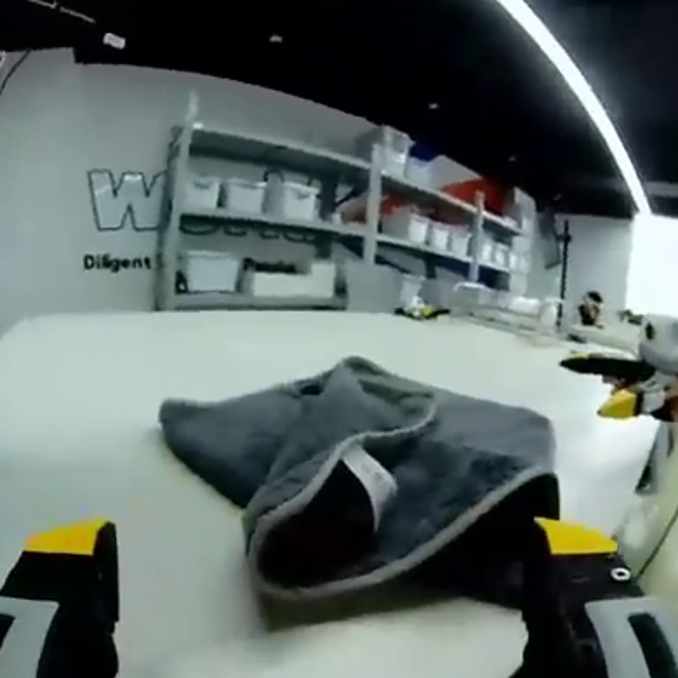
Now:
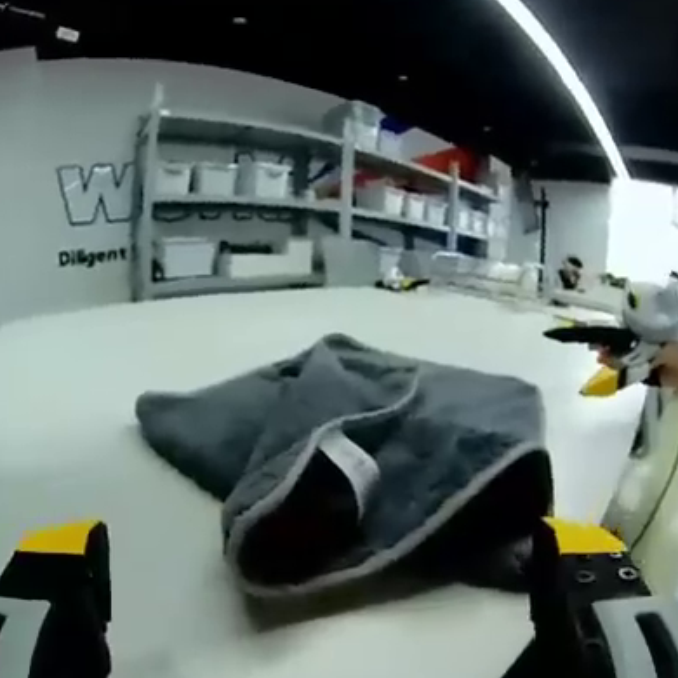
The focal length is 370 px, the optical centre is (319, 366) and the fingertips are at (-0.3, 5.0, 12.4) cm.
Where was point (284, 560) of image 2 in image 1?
[300, 564]
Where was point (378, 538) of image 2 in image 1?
[390, 549]
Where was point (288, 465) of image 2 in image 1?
[312, 473]
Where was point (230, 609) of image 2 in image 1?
[244, 609]
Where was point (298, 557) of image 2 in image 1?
[314, 562]
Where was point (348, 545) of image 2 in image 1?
[362, 554]
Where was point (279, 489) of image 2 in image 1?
[303, 493]
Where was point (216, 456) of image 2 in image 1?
[236, 465]
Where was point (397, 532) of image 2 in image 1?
[408, 545]
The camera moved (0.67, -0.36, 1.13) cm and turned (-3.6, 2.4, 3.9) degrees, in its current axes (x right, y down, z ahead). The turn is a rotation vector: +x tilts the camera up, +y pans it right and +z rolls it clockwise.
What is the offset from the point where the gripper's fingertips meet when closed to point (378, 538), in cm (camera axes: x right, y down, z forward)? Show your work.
In image 1: (390, 549)
Lens distortion: too large to triangulate
Depth by eye ≈ 17.2 cm
Right of the camera ≈ 3.0 cm
Down from the camera ≈ 8.7 cm
Offset = (right, down, depth) − fingertips = (3.0, 8.7, 17.2) − (-0.3, 5.0, 12.4) = (3.3, 3.7, 4.8) cm
Between the fingers? no
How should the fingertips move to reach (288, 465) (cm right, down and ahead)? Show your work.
In image 1: (312, 473)
Lens distortion: small
Without the rotation = (312, 473) rotated by (3.6, -2.4, -3.9) degrees = (303, 449)
Disparity in y = 449 − 465 = -16 px
Pixels from centre = 449 − 366 = 83 px
Depth = (focal length × move down − pixels from centre × move ahead) ÷ disparity = (370 × (-0.36) − 83 × 1.13) ÷ (-16) = (-133.2 − 93.79) ÷ (-16) = -226.99 ÷ (-16) = 14.2 cm
Right of the camera = (x − centre x) × depth ÷ focal length = (288 − 319) × 14.2 ÷ 370 = -1.2 cm
Down from the camera = (y − centre y) × depth ÷ focal length = (465 − 366) × 14.2 ÷ 370 = 3.8 cm
Offset = (right, down, depth) − fingertips = (-1.2, 3.8, 14.2) − (-0.3, 5.0, 12.4) = (-0.9, -1.2, 1.8) cm
Between the fingers? no
